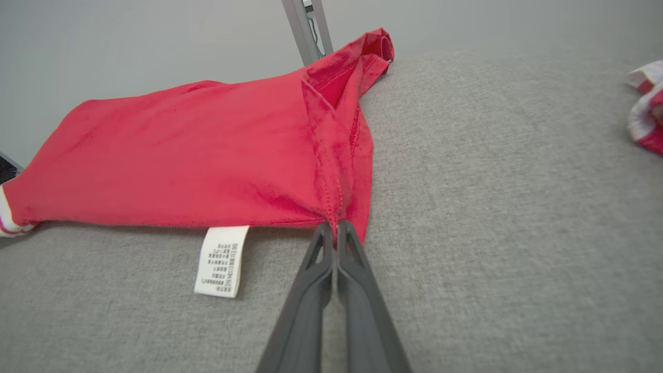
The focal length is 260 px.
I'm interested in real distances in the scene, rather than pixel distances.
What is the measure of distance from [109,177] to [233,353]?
7.59 inches

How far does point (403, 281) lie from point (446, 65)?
21.1cm

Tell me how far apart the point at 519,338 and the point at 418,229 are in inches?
2.12

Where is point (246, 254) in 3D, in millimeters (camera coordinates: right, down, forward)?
(-45, 26, 138)

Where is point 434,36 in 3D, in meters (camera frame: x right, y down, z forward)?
(0.204, -0.336, 0.493)

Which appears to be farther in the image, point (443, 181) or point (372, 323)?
point (443, 181)

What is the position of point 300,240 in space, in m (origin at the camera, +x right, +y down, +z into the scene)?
(-0.016, 0.017, 0.133)

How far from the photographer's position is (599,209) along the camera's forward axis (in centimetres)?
10.1

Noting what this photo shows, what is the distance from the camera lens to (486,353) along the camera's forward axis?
0.083 meters

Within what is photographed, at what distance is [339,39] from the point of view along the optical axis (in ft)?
1.690

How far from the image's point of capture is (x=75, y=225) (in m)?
0.214

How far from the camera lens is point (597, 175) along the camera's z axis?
110mm

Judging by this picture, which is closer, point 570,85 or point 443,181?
point 443,181

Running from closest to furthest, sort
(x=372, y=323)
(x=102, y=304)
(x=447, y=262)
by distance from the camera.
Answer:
1. (x=372, y=323)
2. (x=447, y=262)
3. (x=102, y=304)

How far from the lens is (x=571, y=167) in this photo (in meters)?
0.117

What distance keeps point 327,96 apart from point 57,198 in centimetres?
24.3

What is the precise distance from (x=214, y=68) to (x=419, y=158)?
583 mm

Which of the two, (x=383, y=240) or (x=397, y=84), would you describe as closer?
(x=383, y=240)

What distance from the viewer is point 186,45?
528mm

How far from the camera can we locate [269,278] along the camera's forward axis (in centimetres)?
12.5

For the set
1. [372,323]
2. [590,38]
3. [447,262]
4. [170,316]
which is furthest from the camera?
[590,38]

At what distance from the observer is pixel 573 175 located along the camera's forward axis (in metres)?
0.113
